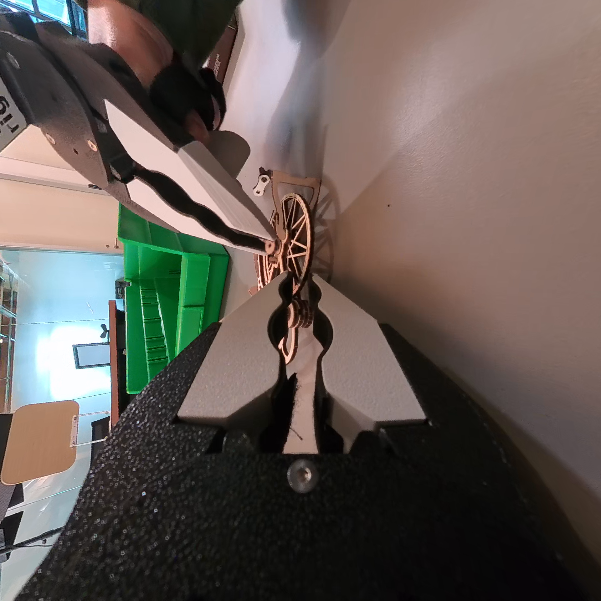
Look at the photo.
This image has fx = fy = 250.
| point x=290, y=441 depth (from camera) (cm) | 18.7 |
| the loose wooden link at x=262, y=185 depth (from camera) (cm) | 20.6 |
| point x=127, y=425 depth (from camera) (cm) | 6.2 |
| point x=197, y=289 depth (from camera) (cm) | 26.9 |
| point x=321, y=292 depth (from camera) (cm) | 11.4 |
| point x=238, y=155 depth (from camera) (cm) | 16.2 |
